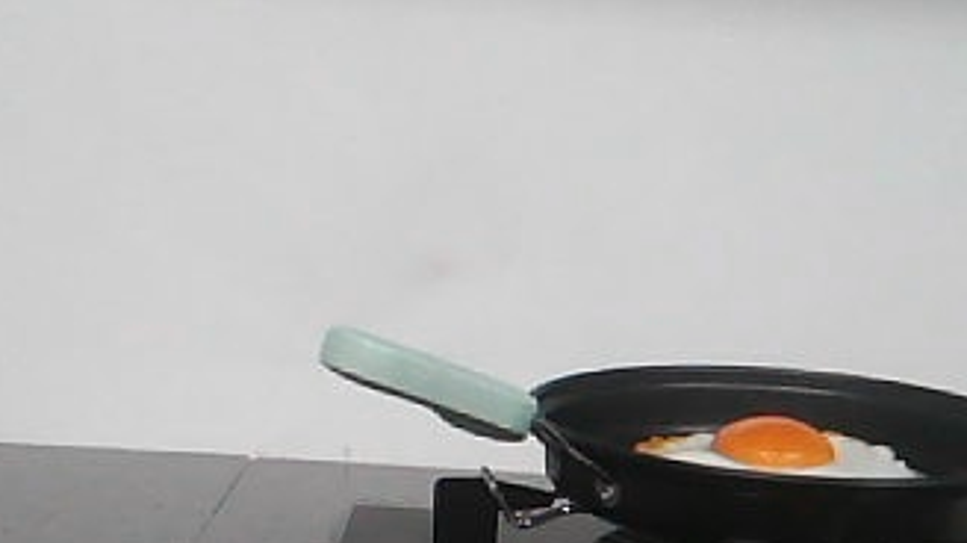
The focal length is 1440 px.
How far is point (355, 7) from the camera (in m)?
0.69
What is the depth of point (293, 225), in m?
0.71
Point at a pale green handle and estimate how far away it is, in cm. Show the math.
Location: (426, 379)
Edge pixels: (323, 347), (531, 423)
Apparent size = √((531 − 323)² + (423 − 347)²) = 221 px
True size ≈ 6.1 cm
Depth = focal length × true size ÷ apparent size = 1440 × 6.1 ÷ 221 = 39.7 cm
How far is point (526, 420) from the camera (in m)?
0.40
